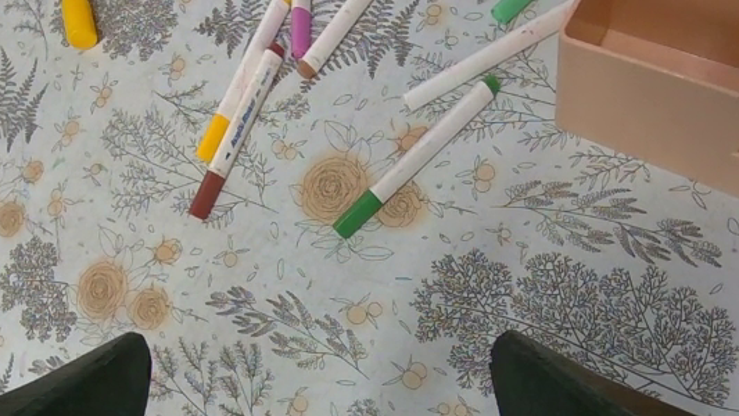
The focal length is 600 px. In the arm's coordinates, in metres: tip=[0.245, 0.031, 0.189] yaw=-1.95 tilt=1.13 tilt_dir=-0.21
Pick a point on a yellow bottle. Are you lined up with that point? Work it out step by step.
Yellow bottle: pixel (74, 0)
Going straight down, the gripper lands at: (438, 377)
Offset right in the picture ≈ -0.253 m
Offset up in the picture ≈ 0.277 m
Picture right, in the arm's axes = (cos(yaw), sin(yaw)) = (cos(-1.95), sin(-1.95)) = (-0.370, -0.929)
Picture up, in the arm's axes = (-sin(yaw), cos(yaw)) = (0.929, -0.370)
Move = offset right × picture right + offset up × picture up = -0.253 × (-0.370, -0.929) + 0.277 × (0.929, -0.370) = (0.351, 0.133) m
Goal = tip + move = (0.245, 0.031) + (0.351, 0.133) = (0.596, 0.164) m
Length of the move = √(0.351² + 0.133²) = 0.375 m
Lined up (within 0.02 m)? 0.375 ≥ 0.02, so no
